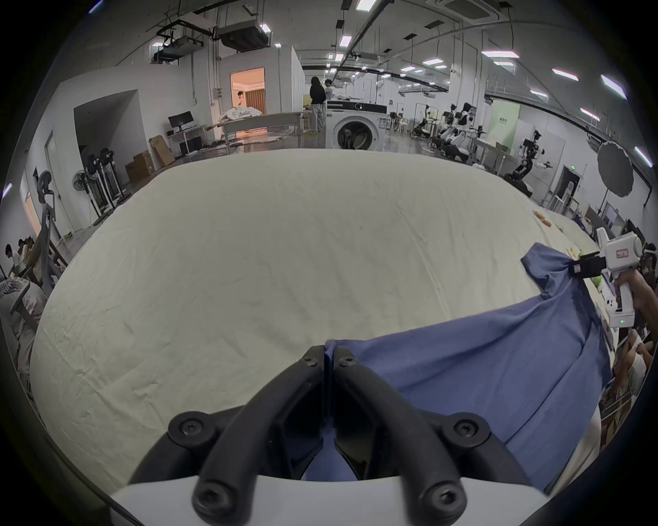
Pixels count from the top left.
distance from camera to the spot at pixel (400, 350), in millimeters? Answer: approximately 128 mm
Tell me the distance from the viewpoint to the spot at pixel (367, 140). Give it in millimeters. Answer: approximately 1708 mm
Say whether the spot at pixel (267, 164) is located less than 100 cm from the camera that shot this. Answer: yes
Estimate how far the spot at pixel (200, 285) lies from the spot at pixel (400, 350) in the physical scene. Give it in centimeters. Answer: approximately 25.2 cm
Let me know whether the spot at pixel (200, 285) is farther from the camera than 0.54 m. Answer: no
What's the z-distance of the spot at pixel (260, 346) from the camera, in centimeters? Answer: approximately 17.9 cm
